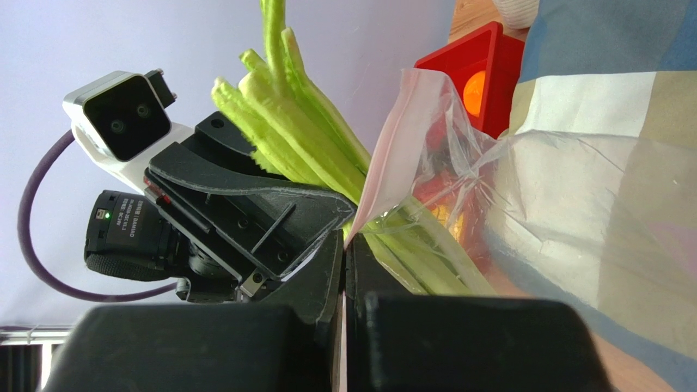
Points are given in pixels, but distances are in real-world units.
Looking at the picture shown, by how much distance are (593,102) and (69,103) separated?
14.73 inches

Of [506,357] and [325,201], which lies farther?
[325,201]

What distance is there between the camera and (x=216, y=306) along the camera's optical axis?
3.4cm

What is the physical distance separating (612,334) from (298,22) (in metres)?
0.778

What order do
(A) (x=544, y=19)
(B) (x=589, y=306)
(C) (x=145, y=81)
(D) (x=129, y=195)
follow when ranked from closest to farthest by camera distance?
1. (C) (x=145, y=81)
2. (D) (x=129, y=195)
3. (B) (x=589, y=306)
4. (A) (x=544, y=19)

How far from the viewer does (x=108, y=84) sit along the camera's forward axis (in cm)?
20.5

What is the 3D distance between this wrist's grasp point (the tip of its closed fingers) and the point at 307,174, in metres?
0.036

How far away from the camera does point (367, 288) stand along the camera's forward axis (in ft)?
0.278

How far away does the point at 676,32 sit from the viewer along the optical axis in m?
0.235

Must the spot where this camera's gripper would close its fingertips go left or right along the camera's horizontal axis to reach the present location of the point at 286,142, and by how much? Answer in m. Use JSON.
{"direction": "left", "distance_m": 0.026}

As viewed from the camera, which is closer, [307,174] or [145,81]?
[307,174]

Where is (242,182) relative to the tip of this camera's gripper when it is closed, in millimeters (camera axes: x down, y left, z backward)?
(-24, 53, -34)

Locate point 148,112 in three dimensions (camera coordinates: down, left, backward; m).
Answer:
(-0.052, 0.124, -0.221)

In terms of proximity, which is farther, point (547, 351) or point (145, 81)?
point (145, 81)

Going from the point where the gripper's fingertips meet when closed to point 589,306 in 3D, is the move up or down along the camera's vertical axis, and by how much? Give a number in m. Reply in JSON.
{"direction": "down", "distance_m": 0.078}

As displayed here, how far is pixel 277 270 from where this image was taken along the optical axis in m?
0.204

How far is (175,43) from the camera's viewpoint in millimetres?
732

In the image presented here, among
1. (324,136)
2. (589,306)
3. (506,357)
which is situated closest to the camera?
(506,357)

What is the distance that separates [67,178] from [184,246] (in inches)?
27.18

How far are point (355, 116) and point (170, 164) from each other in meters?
0.720

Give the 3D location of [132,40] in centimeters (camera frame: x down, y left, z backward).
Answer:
(-31.8, 43.4, -71.2)

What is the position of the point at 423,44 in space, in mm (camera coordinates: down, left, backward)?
(-373, -196, -866)

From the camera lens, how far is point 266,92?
0.146m

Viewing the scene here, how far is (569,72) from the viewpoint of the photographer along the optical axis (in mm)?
311

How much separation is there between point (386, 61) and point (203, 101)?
44.0cm

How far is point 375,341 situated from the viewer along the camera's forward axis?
0.033m

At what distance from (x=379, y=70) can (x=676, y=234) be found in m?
0.719
